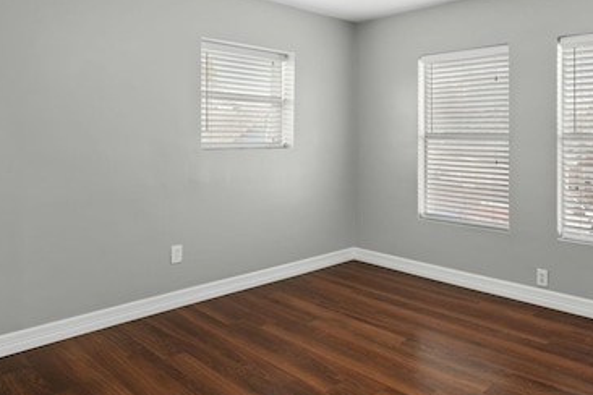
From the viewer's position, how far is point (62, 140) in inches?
133

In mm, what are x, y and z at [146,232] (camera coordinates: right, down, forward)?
(-1066, 231, 3826)

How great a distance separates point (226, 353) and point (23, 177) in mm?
1651

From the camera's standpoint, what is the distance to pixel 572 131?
3.28m

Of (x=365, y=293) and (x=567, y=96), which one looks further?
(x=365, y=293)

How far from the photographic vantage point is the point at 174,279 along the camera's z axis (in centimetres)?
400

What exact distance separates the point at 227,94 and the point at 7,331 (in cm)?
217

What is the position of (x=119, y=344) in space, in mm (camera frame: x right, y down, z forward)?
(-1081, 900, 3398)

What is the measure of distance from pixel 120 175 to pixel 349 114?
7.72 ft

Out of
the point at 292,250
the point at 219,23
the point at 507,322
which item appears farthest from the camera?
the point at 292,250

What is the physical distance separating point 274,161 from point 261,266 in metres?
0.95

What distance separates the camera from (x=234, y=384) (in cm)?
277

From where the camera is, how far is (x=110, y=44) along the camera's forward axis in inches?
138

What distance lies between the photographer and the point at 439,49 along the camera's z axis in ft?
13.6

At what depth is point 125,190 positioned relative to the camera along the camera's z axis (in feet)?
12.1

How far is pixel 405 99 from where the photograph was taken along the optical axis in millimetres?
4494

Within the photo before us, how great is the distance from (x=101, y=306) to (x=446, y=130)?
3061 mm

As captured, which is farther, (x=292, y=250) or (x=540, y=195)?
(x=292, y=250)

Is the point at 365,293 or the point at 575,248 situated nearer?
the point at 575,248

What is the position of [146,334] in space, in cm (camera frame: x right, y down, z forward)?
(-96, 88, 353)

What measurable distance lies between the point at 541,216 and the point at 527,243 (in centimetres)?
26

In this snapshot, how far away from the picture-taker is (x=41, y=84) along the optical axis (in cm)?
327

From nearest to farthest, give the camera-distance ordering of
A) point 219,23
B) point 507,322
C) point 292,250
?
point 507,322 < point 219,23 < point 292,250
